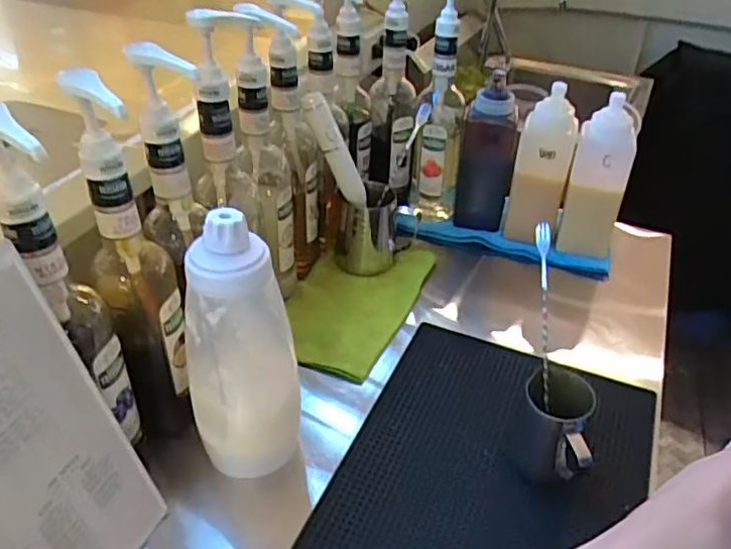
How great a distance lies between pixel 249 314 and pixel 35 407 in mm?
166

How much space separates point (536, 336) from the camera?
102.3 cm

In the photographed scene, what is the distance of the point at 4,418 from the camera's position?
44.0 cm

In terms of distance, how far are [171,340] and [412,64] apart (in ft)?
2.89

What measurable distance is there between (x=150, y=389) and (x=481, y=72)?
1225 mm

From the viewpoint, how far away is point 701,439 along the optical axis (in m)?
1.63

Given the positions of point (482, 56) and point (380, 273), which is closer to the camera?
point (380, 273)

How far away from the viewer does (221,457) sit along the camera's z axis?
24.02 inches

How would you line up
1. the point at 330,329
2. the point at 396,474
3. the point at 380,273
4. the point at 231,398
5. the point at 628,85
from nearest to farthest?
the point at 231,398, the point at 396,474, the point at 330,329, the point at 380,273, the point at 628,85

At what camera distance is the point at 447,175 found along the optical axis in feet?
3.20

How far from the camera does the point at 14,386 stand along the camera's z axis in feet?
1.47

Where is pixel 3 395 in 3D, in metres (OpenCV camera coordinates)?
(-0.247, 0.083, 0.440)

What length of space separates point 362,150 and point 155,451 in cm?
50.9

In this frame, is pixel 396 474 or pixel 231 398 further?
pixel 396 474

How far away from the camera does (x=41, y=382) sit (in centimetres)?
46.8

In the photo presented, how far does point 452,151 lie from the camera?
948 mm

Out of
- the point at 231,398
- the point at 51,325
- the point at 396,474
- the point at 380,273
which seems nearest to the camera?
the point at 51,325

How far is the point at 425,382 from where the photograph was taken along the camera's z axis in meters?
0.72

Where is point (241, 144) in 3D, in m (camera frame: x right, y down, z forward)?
(-0.142, -0.149, 0.720)

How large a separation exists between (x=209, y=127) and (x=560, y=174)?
1.684ft

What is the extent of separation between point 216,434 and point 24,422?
0.579 feet

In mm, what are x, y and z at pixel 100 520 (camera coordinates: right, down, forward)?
(-215, 200, 518)

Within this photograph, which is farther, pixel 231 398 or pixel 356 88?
pixel 356 88
